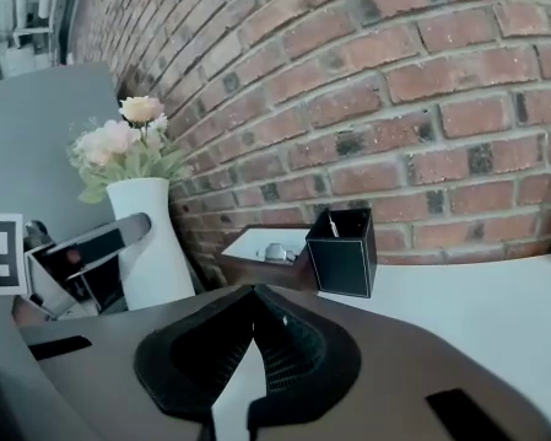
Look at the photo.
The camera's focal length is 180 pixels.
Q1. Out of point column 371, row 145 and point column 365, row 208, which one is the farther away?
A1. point column 365, row 208

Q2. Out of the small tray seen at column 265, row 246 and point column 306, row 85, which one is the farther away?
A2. the small tray seen at column 265, row 246

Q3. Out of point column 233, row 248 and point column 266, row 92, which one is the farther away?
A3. point column 233, row 248

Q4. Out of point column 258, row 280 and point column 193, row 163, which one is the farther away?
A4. point column 193, row 163

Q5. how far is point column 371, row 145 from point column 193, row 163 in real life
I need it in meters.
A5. approx. 0.425 m

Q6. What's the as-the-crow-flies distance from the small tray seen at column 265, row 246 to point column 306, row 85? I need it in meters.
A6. approx. 0.313 m

